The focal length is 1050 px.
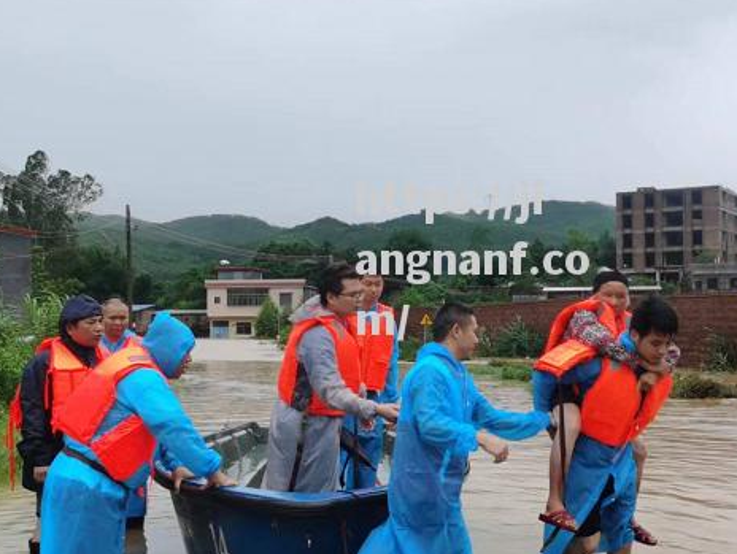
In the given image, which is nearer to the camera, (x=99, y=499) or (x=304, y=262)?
(x=99, y=499)

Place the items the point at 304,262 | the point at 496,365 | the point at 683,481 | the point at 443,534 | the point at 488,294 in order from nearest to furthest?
the point at 443,534, the point at 683,481, the point at 496,365, the point at 488,294, the point at 304,262

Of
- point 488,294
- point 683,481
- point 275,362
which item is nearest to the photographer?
point 683,481

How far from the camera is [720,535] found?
7.21 meters

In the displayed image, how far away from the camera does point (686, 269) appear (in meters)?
73.0

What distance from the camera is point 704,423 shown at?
46.1 ft

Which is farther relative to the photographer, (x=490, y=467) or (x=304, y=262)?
(x=304, y=262)

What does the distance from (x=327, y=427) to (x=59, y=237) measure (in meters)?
62.3

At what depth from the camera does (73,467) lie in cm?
494

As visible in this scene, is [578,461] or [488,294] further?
[488,294]

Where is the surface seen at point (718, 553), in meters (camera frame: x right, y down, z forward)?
(2.29, 1.82, 6.71)

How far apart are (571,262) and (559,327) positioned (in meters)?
49.7

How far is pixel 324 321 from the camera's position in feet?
18.6

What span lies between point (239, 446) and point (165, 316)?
285 centimetres

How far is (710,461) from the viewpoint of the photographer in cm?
1067

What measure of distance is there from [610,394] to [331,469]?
5.35 ft

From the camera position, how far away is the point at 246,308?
7446 centimetres

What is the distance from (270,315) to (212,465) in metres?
61.7

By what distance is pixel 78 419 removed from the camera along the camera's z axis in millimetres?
4926

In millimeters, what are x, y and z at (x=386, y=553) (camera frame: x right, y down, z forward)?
(86, 1272, 4845)

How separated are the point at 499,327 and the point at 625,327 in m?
27.0

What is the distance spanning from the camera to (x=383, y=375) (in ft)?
22.6

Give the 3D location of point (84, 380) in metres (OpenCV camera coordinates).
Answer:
(-1.30, 0.48, 5.00)
